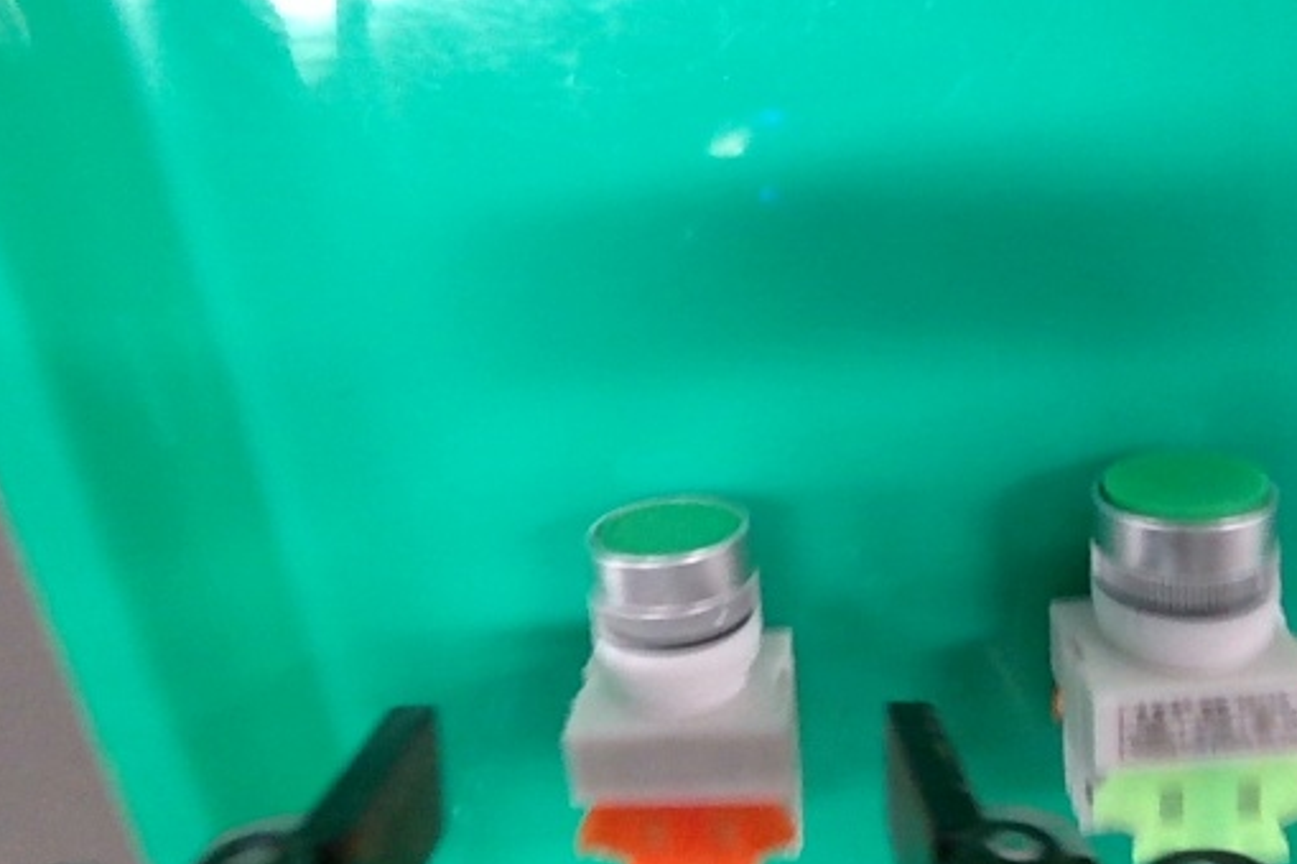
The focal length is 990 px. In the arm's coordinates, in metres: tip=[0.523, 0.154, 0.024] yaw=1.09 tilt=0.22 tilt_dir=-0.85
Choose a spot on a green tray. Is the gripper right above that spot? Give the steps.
Green tray: pixel (426, 179)
Where the gripper would land: (664, 787)
Gap right in the image ≈ -0.039 m
Gap up in the image ≈ 0.098 m
Image right, in the arm's axes = (cos(yaw), sin(yaw)) = (cos(1.09), sin(1.09)) = (0.462, 0.887)
Image up, in the arm's axes = (-sin(yaw), cos(yaw)) = (-0.887, 0.462)
Move = gap right × image right + gap up × image up = -0.039 × (0.462, 0.887) + 0.098 × (-0.887, 0.462) = (-0.105, 0.011) m
Target = tip + move = (0.523, 0.154) + (-0.105, 0.011) = (0.418, 0.165) m
Length of the move = √((-0.105)² + 0.011²) = 0.106 m
Lined up (within 0.02 m)? 0.106 ≥ 0.02, so no
